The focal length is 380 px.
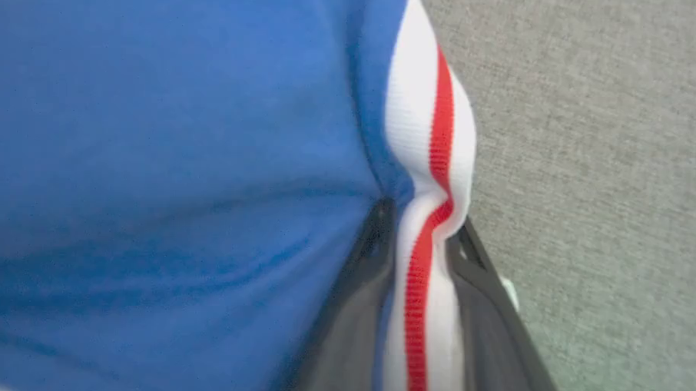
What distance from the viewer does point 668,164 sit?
0.09 metres

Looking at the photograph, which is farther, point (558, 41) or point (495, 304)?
point (558, 41)

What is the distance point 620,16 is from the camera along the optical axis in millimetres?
104

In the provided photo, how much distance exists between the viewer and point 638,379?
3.12 inches

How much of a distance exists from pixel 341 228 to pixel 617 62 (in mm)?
94

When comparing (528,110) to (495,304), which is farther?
(528,110)

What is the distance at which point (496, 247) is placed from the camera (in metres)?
0.09

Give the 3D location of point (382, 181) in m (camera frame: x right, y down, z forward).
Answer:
(0.009, -0.003, 0.095)

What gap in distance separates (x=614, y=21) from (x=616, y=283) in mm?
80

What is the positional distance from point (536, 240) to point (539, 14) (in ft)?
0.23

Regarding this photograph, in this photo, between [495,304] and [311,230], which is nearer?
[495,304]

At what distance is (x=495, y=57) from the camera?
4.12 inches

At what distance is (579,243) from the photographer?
0.290 ft

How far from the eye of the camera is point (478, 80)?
0.338 ft

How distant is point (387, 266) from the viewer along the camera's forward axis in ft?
0.26

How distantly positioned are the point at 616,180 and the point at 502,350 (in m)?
0.06

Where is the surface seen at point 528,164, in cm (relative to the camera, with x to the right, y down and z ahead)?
(4.8, -0.8, 9.5)

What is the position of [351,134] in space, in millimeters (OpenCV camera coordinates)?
(1, -15, 95)

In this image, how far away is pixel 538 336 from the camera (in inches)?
3.33

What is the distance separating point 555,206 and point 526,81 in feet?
0.12

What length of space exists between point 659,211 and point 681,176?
0.042 feet
